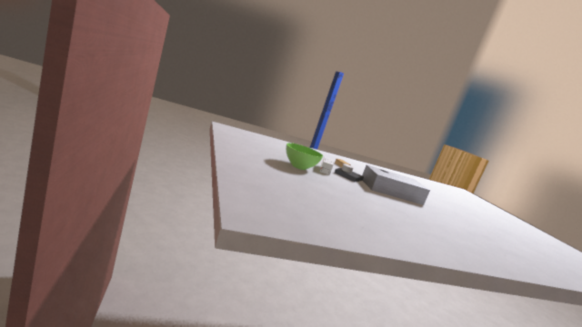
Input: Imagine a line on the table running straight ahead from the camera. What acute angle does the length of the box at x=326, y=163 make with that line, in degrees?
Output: 3
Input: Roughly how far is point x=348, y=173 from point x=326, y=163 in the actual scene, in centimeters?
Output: 8
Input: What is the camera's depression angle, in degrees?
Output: 13
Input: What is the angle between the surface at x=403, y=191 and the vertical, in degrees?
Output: 0
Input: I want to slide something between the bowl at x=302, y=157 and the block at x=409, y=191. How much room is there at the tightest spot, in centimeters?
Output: 15
